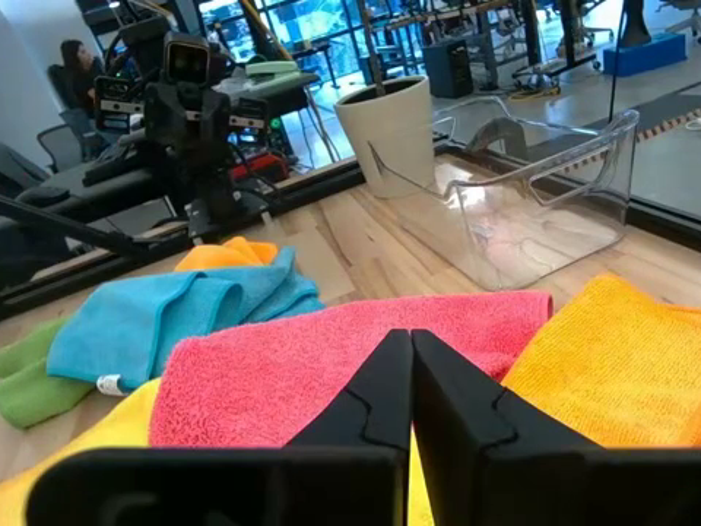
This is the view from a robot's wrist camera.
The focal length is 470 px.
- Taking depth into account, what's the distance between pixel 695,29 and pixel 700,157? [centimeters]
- About 198.4 cm.
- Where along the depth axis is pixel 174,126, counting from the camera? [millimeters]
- It's about 534 mm away.
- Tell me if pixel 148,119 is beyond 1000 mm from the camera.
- No.
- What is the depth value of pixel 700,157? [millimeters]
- Depth: 2584 mm.
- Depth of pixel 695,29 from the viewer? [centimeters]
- It's about 376.7 cm away.
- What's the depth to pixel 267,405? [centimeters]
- I'd estimate 28.7 cm.
